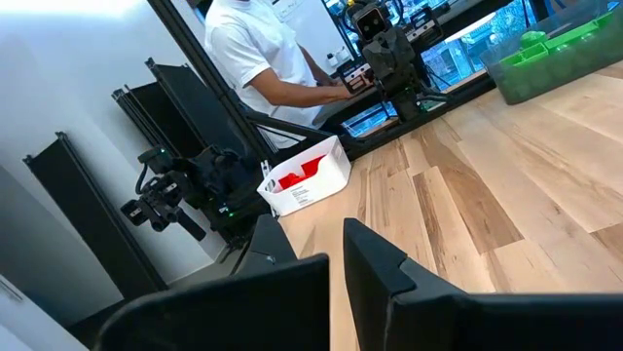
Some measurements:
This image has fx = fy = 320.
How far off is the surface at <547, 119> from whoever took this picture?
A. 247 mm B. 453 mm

B.

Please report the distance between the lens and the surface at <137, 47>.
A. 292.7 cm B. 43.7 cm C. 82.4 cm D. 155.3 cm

A.

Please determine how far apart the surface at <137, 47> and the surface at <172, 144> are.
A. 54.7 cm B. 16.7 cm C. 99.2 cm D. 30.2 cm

C.

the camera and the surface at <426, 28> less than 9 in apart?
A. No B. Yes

A.

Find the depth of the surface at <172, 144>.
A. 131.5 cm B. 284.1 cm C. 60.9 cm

B.

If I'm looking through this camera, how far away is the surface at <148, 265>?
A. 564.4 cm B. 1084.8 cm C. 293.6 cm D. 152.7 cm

C.

